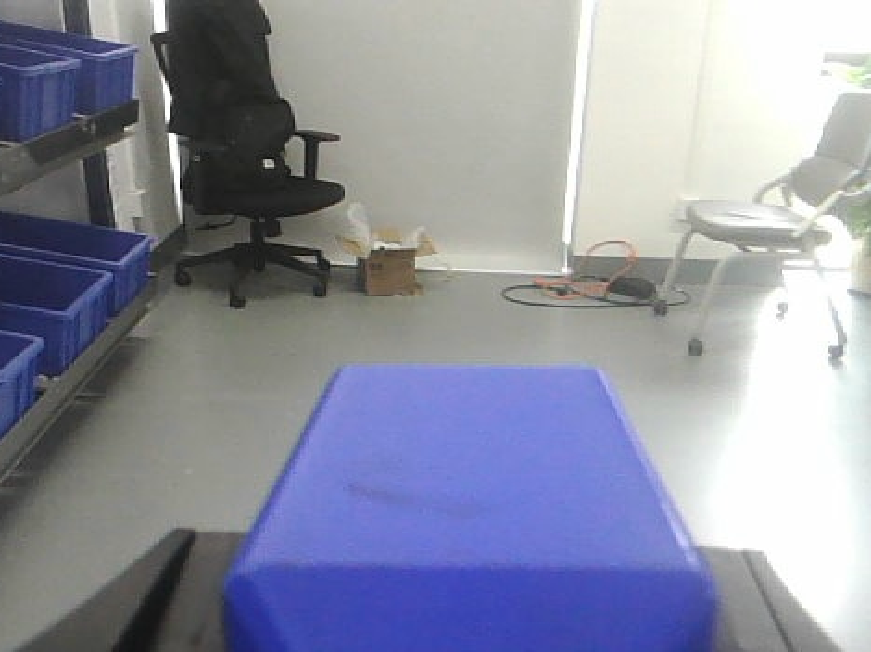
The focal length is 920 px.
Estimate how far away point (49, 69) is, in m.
2.028
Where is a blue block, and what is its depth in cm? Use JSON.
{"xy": [462, 465], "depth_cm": 9.5}
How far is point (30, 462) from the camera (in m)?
2.246
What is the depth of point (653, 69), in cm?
355.1
